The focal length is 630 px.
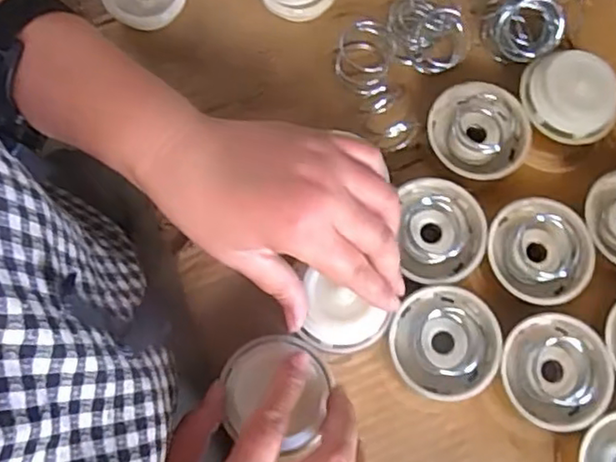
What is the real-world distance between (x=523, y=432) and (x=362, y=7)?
0.320 m

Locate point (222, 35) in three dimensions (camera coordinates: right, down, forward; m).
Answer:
(-0.061, -0.140, 0.450)

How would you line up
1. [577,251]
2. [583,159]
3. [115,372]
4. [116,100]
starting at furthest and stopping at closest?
[583,159] → [577,251] → [116,100] → [115,372]

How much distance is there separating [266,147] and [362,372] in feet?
0.545

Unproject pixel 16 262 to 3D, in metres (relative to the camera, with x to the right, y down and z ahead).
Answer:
(-0.108, 0.012, 0.236)

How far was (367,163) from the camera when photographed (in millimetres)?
340

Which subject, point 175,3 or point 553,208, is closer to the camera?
point 553,208

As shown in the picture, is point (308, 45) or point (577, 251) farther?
point (308, 45)

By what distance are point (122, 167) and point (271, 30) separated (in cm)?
18.9

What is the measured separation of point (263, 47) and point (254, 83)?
3.1 cm

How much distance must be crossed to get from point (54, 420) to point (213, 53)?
0.286 metres

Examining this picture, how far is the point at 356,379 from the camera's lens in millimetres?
398

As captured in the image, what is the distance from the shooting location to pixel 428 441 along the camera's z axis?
391mm

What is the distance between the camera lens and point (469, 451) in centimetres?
38.9

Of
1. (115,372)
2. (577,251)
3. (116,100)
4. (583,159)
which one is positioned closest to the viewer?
(115,372)

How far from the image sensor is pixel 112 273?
33.3 cm

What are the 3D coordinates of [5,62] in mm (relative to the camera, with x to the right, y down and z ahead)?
(-160, -89, 334)

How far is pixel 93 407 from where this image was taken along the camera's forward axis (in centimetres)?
25.9

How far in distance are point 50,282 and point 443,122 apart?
0.278 meters

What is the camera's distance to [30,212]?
25.1 cm

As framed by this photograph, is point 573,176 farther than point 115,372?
Yes

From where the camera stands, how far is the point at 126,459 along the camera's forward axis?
0.267 m

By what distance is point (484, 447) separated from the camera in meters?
0.391
